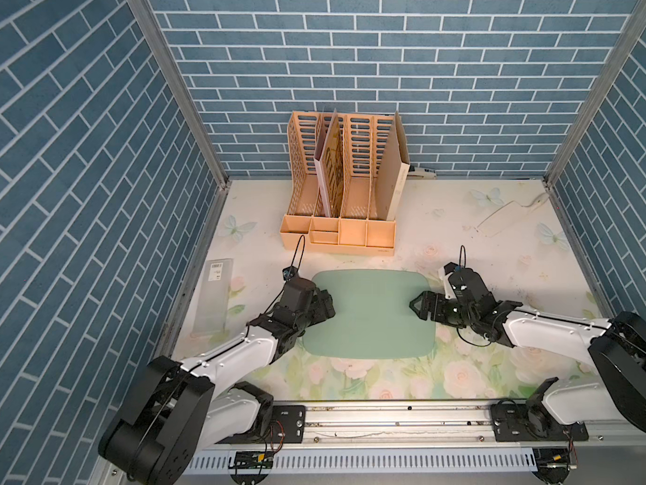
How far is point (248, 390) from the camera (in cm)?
66.6
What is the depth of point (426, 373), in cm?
82.3
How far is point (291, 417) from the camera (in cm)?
75.7
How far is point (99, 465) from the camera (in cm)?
70.9
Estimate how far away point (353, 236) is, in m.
1.049
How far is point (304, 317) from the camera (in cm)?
75.9
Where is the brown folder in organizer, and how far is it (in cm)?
(330, 183), 95.6 cm
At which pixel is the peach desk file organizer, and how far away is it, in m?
(343, 185), 1.061 m
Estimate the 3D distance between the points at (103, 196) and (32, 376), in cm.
33.8
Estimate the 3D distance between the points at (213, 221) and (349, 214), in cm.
45.8
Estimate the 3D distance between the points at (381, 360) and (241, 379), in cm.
38.6
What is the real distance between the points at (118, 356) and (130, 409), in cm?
43.6
